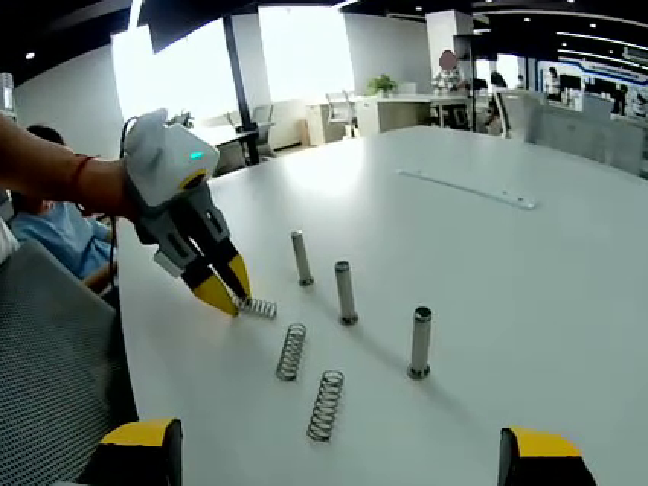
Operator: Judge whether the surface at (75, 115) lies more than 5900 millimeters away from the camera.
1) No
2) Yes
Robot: 1)
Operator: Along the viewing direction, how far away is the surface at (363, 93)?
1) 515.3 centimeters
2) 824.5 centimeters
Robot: 1)
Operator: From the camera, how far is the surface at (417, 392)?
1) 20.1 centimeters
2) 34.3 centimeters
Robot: 1)
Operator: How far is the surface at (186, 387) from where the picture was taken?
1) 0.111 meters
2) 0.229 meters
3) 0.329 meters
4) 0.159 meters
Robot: 2)
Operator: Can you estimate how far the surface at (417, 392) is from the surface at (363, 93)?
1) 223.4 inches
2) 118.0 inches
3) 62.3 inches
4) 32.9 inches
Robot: 1)
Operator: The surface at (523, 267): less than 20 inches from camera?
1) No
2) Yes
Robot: 2)
